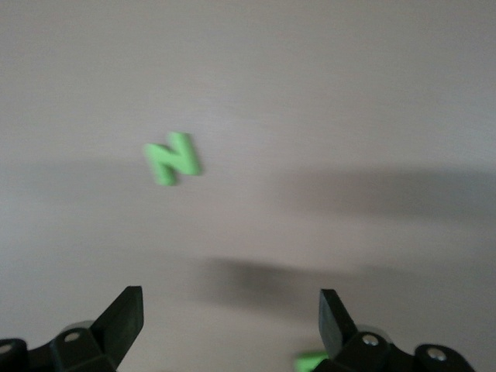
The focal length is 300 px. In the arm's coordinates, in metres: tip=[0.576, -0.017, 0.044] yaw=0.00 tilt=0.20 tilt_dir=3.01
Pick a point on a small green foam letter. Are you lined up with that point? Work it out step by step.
Small green foam letter: pixel (180, 158)
Spot straight below the gripper: (250, 272)
Offset right in the image: about -0.047 m
Offset up in the image: about 0.082 m
Image right, in the arm's axes = (cos(yaw), sin(yaw)) = (cos(0.00), sin(0.00)) = (1.000, 0.000)
Image up, in the arm's axes = (-sin(yaw), cos(yaw)) = (0.000, 1.000)
Move = offset right * image right + offset up * image up = -0.047 * (1.000, 0.000) + 0.082 * (0.000, 1.000) = (-0.047, 0.082) m
New position = tip + move = (0.576, -0.017) + (-0.047, 0.082) = (0.529, 0.065) m
Distance to move = sqrt((-0.047)^2 + 0.082^2) = 0.095 m
Lined up (within 0.02 m)? 0.095 >= 0.02, so no
